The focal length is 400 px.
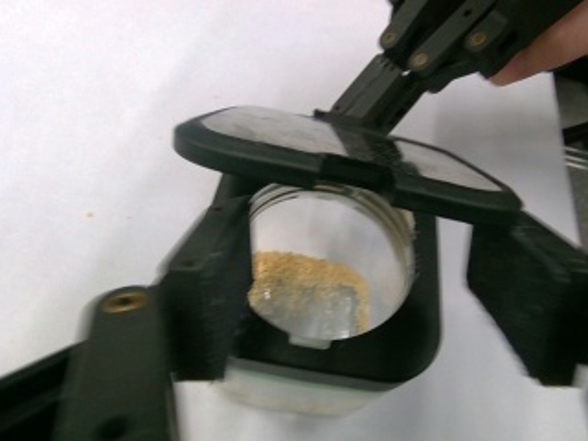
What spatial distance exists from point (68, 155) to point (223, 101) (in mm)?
96

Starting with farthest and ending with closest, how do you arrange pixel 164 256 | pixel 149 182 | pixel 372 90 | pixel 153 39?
pixel 153 39, pixel 149 182, pixel 164 256, pixel 372 90

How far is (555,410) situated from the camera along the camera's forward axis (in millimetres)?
178

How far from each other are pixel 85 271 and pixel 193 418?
3.43 inches

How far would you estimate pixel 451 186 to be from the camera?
76 mm

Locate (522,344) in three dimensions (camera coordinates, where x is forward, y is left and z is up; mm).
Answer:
(76, -45, -25)

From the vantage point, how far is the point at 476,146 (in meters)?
0.264

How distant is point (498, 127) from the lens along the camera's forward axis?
276mm

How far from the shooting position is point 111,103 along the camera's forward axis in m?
0.256

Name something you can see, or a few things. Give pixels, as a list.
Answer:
- clear jar (327,276)
- lifted lid (346,160)

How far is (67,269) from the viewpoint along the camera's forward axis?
0.647 ft

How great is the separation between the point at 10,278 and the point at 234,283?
0.159 m

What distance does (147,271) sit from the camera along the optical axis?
0.200 meters

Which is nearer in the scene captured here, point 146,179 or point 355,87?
point 355,87

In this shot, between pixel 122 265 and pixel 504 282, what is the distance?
175mm

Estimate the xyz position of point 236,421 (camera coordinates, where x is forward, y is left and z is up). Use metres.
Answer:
(0.167, 0.024, -0.084)

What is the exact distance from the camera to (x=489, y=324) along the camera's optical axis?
0.650ft
